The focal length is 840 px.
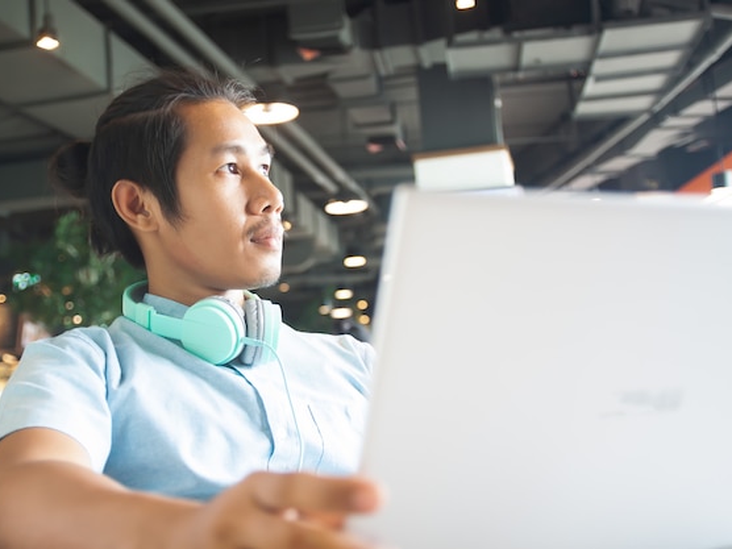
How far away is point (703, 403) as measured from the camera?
2.46 ft

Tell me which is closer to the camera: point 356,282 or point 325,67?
point 325,67

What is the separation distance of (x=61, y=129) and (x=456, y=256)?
7.24 m

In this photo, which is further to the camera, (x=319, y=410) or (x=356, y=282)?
(x=356, y=282)

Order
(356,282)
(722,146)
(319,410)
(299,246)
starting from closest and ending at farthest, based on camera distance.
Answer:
(319,410)
(722,146)
(299,246)
(356,282)

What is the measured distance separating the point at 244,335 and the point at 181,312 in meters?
0.13

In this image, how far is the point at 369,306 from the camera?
2088 centimetres

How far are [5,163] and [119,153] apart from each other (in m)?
8.84

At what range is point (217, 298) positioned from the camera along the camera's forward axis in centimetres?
134

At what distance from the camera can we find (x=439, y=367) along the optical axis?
2.03 ft

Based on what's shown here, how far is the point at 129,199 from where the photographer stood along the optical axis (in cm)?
148

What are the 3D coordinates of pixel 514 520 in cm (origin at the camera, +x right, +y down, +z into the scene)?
(12, 20, 68)

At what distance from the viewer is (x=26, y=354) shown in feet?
3.87

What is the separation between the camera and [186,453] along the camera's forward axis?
1.18m

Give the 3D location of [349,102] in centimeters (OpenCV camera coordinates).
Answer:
(-16, -165, 804)

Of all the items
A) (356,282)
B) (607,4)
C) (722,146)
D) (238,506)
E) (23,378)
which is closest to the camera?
(238,506)

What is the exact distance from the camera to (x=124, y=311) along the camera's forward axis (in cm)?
144

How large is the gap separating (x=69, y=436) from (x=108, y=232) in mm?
653

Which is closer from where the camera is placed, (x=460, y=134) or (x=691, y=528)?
(x=691, y=528)

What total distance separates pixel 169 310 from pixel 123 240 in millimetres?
261

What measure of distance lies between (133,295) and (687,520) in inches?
39.7

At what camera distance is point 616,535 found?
2.40ft

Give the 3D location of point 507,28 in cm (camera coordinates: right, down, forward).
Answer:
(99, -171, 584)
